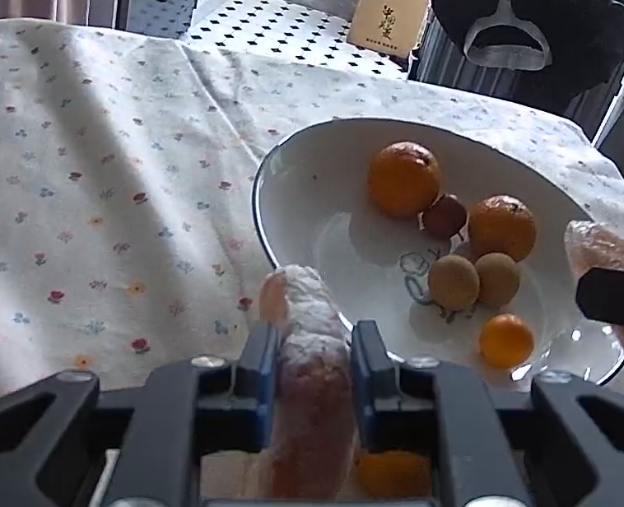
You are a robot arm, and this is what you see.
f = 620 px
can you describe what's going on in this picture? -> a black gripper is holding a long pinkish thing that looks wrapped in clear plastic, over a table with a flowery cloth. next to it is a big shallow bowl with orange citrus fruits and a few smaller round brown things in it. behind the table there's a tan box and a dark object with a pale curved shape on it.
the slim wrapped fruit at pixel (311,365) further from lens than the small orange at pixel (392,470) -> No
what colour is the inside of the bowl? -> white
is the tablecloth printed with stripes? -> no, the tablecloth is printed with small flowers.
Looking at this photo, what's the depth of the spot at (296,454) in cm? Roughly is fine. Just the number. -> 11
